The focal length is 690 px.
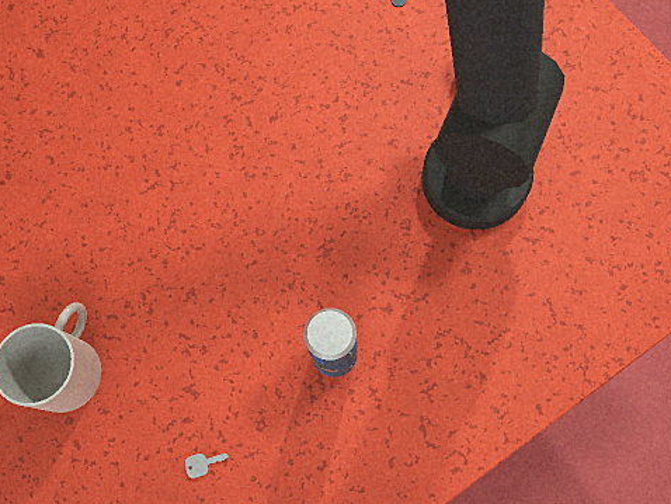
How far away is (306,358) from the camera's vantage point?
80.7cm

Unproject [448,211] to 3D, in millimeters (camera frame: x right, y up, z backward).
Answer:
(134, 48, -824)

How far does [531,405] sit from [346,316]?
0.848ft

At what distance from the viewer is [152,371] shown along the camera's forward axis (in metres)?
0.81

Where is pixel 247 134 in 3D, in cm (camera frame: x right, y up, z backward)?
(-11.4, 15.2, -90.1)

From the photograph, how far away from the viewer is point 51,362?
813 millimetres

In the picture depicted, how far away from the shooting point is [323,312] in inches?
27.03

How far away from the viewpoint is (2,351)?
2.447ft

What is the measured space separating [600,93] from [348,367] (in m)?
0.48

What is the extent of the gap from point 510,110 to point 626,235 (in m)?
0.30

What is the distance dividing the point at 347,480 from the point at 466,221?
33.1 centimetres

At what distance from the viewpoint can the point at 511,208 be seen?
819mm

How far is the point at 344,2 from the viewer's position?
3.141ft

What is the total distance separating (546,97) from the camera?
26.90 inches

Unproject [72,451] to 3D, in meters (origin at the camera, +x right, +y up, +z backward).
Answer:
(-0.304, -0.230, -0.784)

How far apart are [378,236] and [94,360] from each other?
368 millimetres

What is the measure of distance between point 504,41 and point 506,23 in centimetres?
2.0

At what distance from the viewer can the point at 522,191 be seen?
2.706ft
